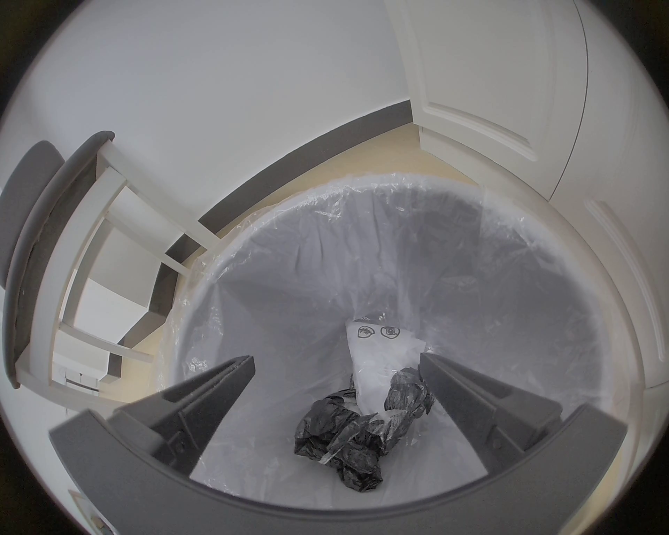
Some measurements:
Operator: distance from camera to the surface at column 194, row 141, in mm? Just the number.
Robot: 396
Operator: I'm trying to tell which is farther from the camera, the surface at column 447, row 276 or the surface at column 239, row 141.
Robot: surface at column 239, row 141
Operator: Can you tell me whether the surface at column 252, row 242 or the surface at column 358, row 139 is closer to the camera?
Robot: surface at column 252, row 242
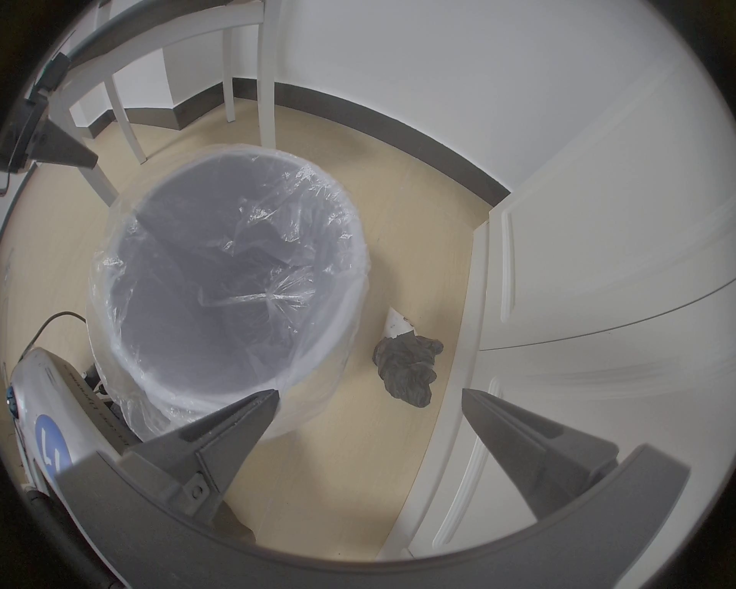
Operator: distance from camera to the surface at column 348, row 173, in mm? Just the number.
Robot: 499
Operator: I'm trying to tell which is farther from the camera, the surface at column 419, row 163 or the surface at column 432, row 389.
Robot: surface at column 419, row 163
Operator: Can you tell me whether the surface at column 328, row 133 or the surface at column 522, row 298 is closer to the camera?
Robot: surface at column 522, row 298
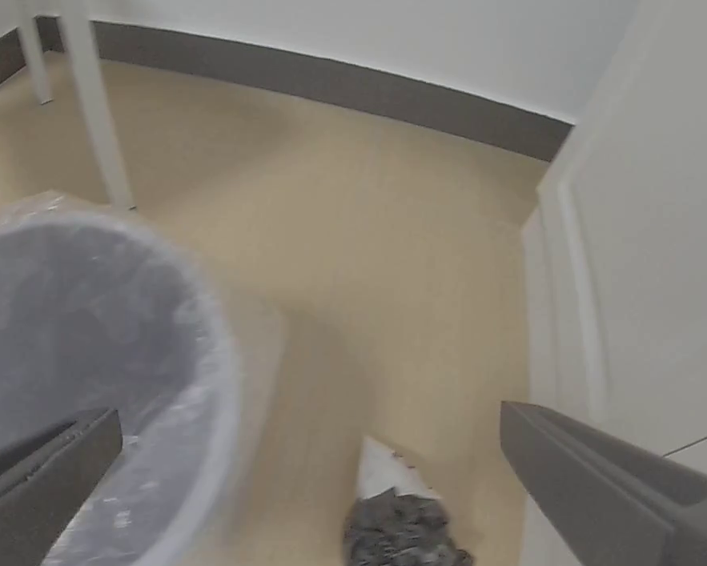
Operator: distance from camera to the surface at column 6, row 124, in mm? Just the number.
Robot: 566
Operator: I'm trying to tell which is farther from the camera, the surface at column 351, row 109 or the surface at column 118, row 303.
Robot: surface at column 351, row 109
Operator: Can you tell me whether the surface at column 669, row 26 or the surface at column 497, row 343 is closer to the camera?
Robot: surface at column 669, row 26
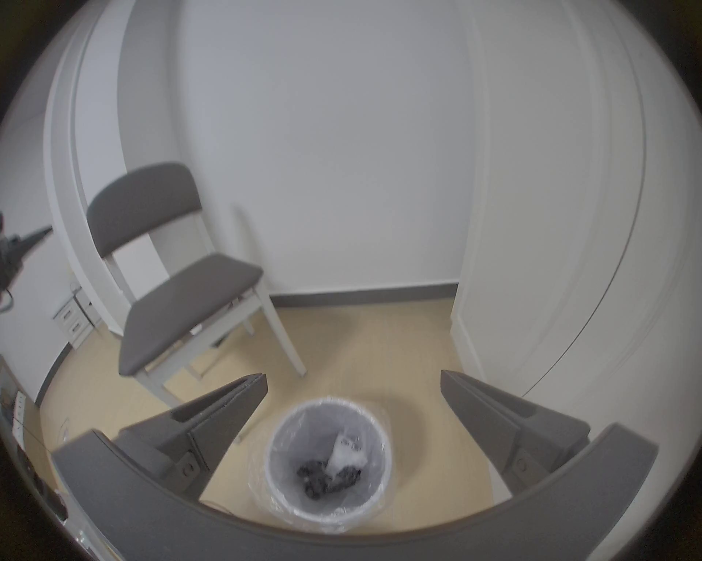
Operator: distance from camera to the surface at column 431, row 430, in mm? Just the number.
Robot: 436
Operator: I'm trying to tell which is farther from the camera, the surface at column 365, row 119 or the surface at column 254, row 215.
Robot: surface at column 254, row 215
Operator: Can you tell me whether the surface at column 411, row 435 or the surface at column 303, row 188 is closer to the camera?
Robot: surface at column 411, row 435
